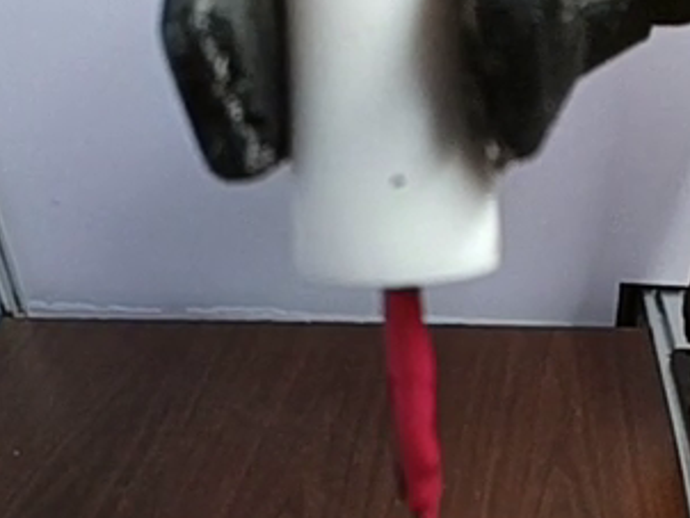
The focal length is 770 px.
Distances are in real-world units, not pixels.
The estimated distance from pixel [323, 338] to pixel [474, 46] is 0.678 m.
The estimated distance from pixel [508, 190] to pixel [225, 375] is 0.315 m.
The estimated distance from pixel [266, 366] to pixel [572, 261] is 0.315 m.
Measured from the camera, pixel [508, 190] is 0.720 m away.
